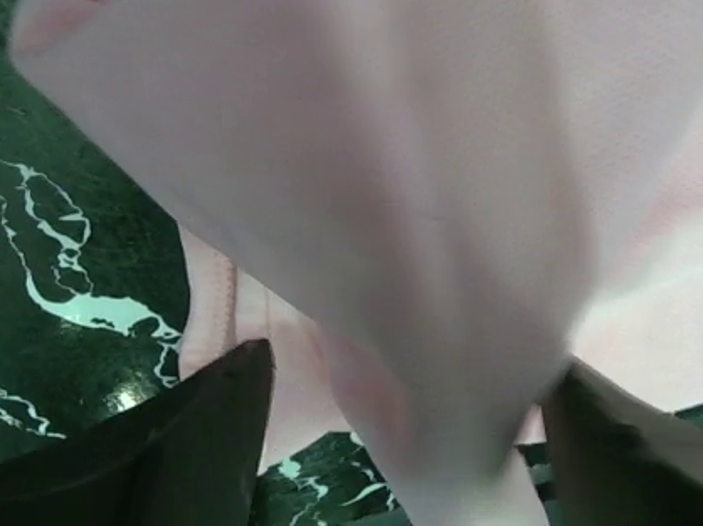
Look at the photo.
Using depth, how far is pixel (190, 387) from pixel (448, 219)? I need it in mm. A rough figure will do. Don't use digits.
Fifty-four millimetres.
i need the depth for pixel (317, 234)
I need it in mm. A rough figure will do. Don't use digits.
One hundred twenty-seven millimetres.
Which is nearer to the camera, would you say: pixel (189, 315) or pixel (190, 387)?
Pixel (190, 387).
